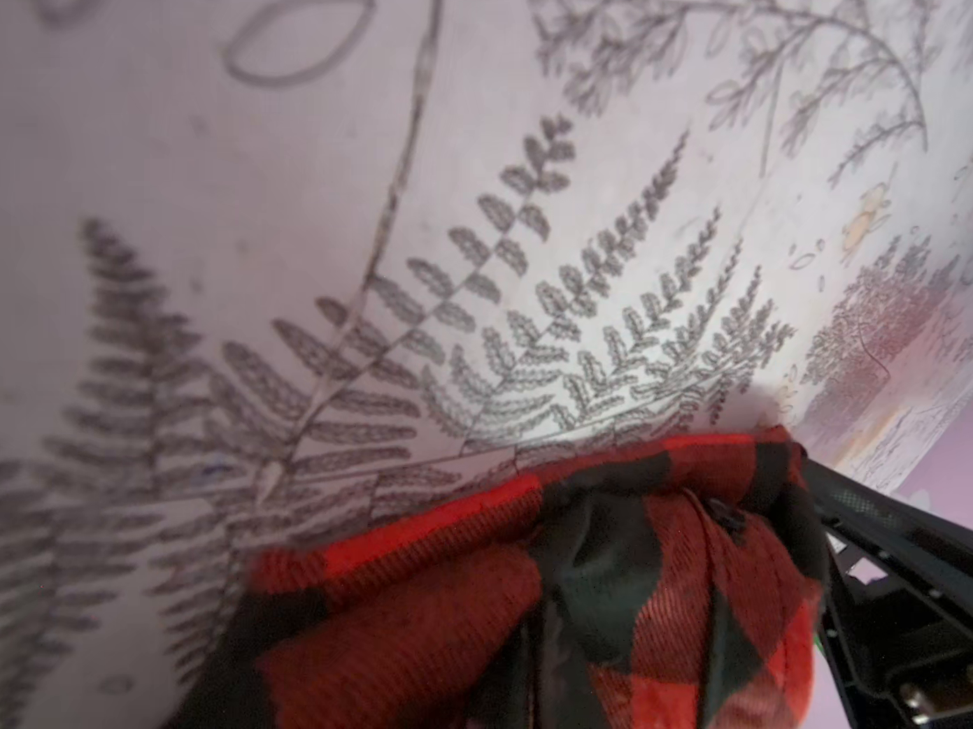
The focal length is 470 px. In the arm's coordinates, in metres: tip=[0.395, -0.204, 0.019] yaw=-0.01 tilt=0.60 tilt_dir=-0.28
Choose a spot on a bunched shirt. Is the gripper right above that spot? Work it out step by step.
Bunched shirt: pixel (644, 581)
Spot straight below the gripper: (509, 551)
Gap right in the image ≈ 0.018 m
Gap up in the image ≈ 0.003 m
Image right, in the arm's axes = (cos(yaw), sin(yaw)) = (cos(-0.01), sin(-0.01)) = (1.000, -0.010)
Image up, in the arm's axes = (-sin(yaw), cos(yaw)) = (0.010, 1.000)
Move = gap right · image right + gap up · image up = 0.018 · (1.000, -0.010) + 0.003 · (0.010, 1.000) = (0.018, 0.003) m
Target = tip + move = (0.395, -0.204) + (0.018, 0.003) = (0.413, -0.201) m
Distance to move = √(0.018² + 0.003²) = 0.018 m
Lined up (within 0.02 m)? 0.018 < 0.02, so yes
